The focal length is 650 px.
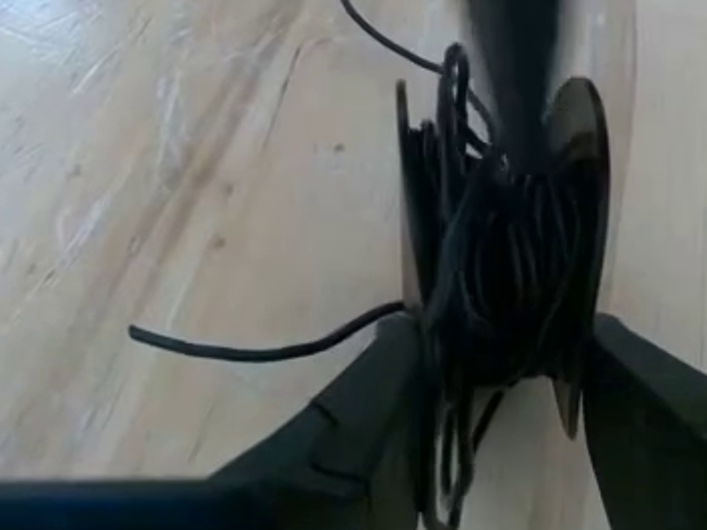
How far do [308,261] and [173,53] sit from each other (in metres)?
0.086

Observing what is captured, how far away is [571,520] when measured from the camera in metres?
0.131

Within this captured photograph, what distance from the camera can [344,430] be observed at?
68 millimetres

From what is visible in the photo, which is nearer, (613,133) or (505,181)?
(505,181)

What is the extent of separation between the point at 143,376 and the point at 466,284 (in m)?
0.084

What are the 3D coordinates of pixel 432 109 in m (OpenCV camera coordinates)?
(0.024, -0.045, 0.187)

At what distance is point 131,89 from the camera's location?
0.197 metres

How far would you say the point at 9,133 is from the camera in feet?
0.627

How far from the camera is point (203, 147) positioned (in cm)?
18.5

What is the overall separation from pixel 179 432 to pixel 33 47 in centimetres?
13.3

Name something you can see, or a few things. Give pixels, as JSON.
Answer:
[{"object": "cords", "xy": [493, 268]}]

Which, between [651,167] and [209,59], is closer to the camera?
[651,167]

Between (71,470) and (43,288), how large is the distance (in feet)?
0.150

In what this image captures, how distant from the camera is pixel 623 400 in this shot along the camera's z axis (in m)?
0.080

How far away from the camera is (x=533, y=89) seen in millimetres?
64

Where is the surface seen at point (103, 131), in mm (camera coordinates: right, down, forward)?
(-69, -37, 190)

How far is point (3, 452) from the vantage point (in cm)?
14.8

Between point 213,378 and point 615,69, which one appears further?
point 615,69
